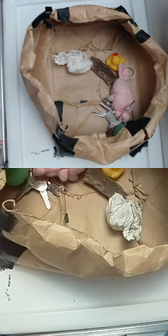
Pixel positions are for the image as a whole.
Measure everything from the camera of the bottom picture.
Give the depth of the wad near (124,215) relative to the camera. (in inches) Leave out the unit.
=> 10.2
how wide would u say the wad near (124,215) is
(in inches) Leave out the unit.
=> 1.8
